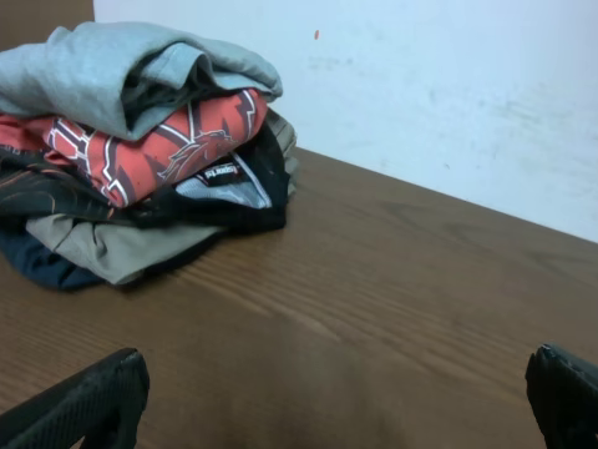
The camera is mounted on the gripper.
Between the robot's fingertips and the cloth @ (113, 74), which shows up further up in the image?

the cloth @ (113, 74)

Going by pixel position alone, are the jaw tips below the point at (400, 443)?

no

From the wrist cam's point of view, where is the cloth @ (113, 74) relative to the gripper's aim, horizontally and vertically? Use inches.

left: 5.6, then up: 1.8

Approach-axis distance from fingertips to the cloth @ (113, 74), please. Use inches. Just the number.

7.7

